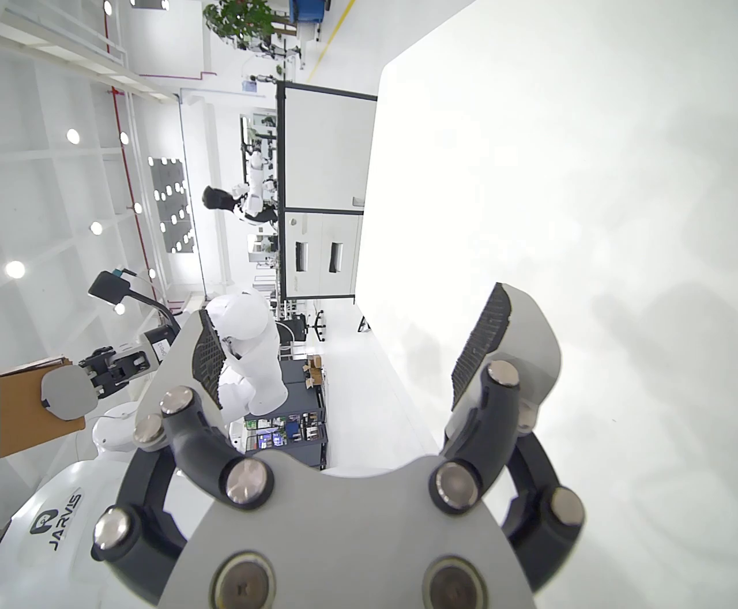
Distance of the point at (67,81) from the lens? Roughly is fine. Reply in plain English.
The camera sees the point at (67,81) at a depth of 13 feet.
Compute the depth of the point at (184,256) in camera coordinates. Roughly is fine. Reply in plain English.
The point at (184,256) is at a depth of 20 feet.
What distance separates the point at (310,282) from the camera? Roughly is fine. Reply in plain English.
Relative to the camera, the point at (310,282) sits at a depth of 4 feet.
